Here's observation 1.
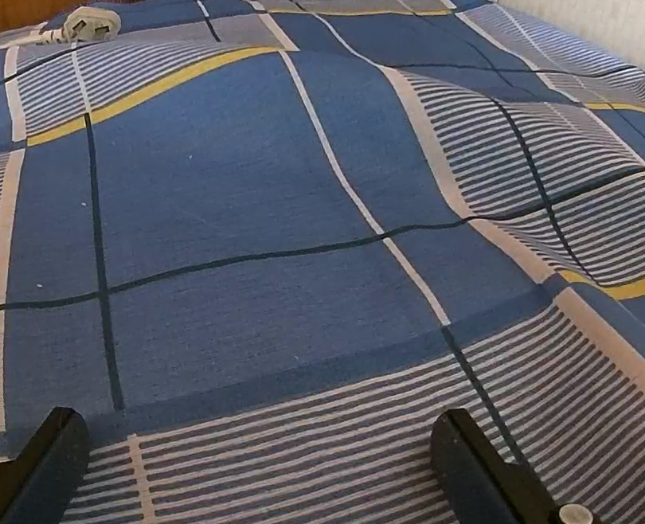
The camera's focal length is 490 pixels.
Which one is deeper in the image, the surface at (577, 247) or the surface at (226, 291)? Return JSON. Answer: {"answer": "surface at (577, 247)"}
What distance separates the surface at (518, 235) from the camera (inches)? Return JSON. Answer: {"answer_in": 6.7}
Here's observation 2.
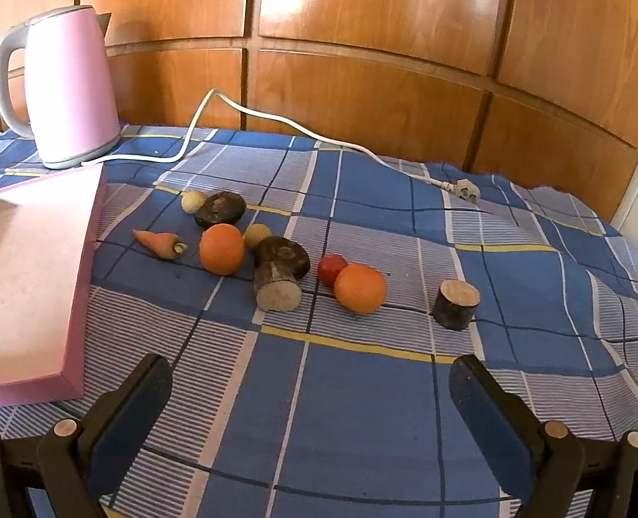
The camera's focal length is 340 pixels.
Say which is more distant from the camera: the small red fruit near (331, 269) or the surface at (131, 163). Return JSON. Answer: {"answer": "surface at (131, 163)"}
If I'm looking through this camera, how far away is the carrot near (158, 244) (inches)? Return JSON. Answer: {"answer_in": 10.3}
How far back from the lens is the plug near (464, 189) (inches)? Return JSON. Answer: {"answer_in": 16.2}
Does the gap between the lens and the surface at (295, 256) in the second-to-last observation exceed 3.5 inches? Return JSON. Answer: {"answer": true}
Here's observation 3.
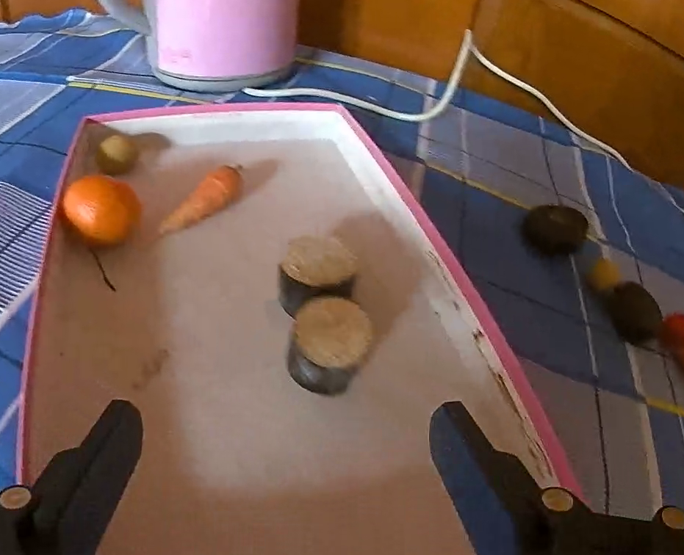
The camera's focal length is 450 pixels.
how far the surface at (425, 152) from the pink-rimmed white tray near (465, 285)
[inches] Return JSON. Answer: {"answer_in": 7.0}
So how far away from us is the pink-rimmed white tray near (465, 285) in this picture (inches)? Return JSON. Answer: {"answer_in": 8.1}
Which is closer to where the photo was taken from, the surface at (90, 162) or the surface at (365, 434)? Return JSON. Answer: {"answer": "surface at (365, 434)"}
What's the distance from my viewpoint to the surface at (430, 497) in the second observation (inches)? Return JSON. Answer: {"answer_in": 5.6}
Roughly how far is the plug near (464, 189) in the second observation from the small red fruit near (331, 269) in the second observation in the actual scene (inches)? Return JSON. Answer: {"answer_in": 10.0}
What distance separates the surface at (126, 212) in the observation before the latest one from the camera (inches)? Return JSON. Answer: {"answer_in": 12.2}
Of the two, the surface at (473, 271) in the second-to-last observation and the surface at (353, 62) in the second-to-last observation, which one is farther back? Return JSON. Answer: {"answer": "surface at (353, 62) in the second-to-last observation"}
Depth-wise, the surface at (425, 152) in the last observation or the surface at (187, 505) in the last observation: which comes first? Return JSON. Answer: {"answer": "surface at (187, 505) in the last observation"}
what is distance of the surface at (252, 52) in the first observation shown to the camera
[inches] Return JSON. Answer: {"answer_in": 7.9}
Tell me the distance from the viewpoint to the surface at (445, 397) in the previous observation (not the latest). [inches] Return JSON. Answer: {"answer_in": 7.9}
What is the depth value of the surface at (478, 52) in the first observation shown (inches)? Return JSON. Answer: {"answer_in": 12.5}
